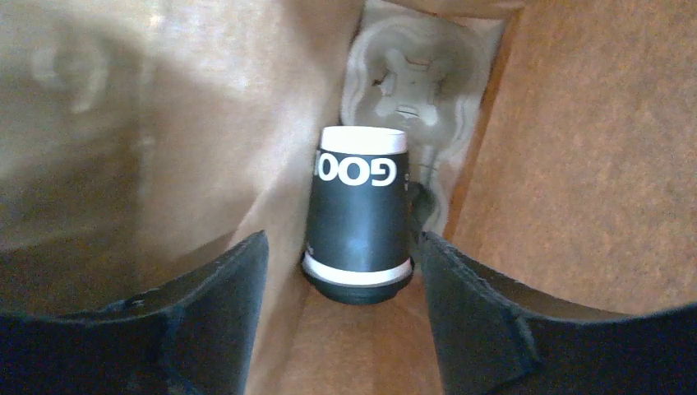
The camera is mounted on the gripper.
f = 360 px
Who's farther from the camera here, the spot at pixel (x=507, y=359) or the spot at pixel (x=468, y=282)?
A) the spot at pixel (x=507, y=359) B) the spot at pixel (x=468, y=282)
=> B)
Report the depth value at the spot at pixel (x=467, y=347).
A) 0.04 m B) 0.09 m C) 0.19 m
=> B)
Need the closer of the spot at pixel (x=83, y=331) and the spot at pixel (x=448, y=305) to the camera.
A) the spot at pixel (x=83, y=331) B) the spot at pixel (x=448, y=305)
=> A)
